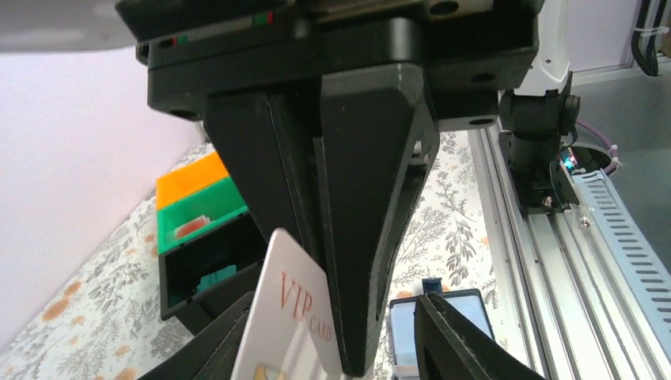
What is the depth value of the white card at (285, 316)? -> About 2.8 inches
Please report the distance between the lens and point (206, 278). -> About 19.6 inches
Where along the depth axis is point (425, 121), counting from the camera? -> About 3.3 inches
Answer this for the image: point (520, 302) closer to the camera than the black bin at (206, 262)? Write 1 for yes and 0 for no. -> 1
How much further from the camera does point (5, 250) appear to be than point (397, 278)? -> About 3.6 inches
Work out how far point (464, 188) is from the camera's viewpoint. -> About 21.0 inches
